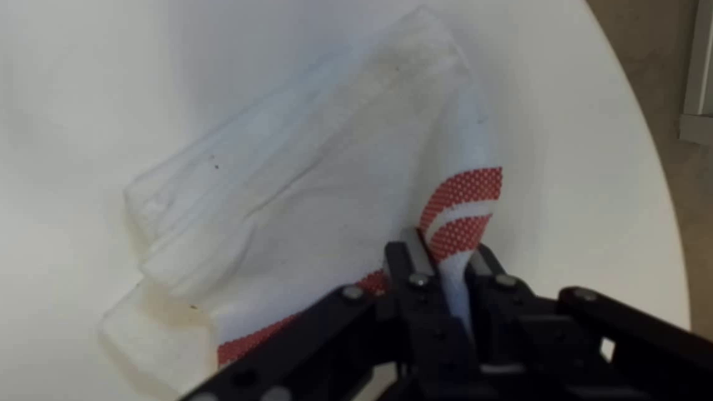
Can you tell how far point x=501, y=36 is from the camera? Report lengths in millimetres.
About 201mm.
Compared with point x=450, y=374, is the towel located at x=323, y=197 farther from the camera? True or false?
True.
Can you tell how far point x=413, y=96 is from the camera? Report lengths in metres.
About 0.180m.
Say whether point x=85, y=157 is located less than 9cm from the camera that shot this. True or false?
False.
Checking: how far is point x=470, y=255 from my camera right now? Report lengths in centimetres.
About 14.7cm.
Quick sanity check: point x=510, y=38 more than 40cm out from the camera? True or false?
False.
